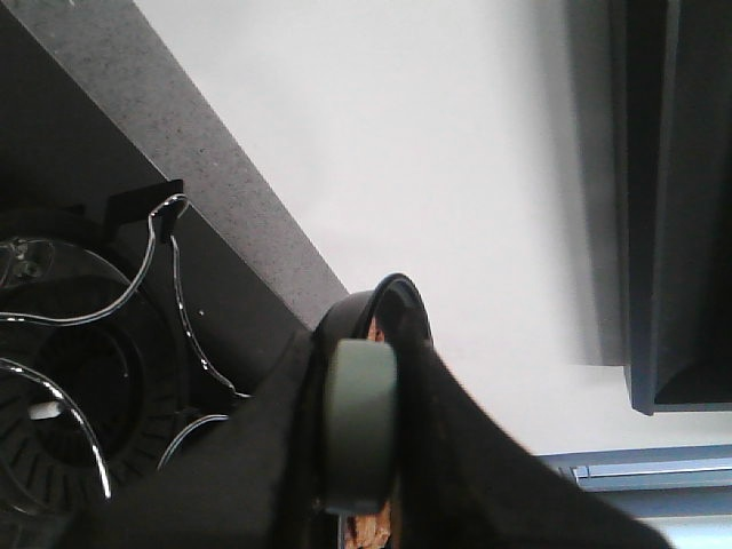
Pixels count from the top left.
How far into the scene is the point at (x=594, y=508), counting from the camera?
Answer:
roughly 63 millimetres
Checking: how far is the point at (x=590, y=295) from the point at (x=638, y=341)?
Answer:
roughly 75 millimetres
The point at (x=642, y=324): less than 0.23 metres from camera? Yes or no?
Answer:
no
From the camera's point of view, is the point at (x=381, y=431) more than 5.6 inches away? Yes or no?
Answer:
no
